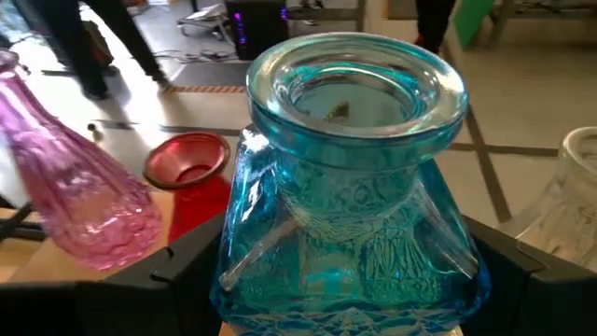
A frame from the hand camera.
Query: If this photo were flipped vertically, top to bottom, would the blue vase at (351, 260) be on the right or left side of the red vase at (185, 163)?
Result: right
Query: Turn this photo 90° to the right: does the red vase at (185, 163) end up below or above the blue vase at (351, 260)?
Result: above
Query: In a depth map where nearer surfaces are rendered brighter, which of the blue vase at (351, 260) or the red vase at (185, 163) would appear brighter?
Result: the blue vase
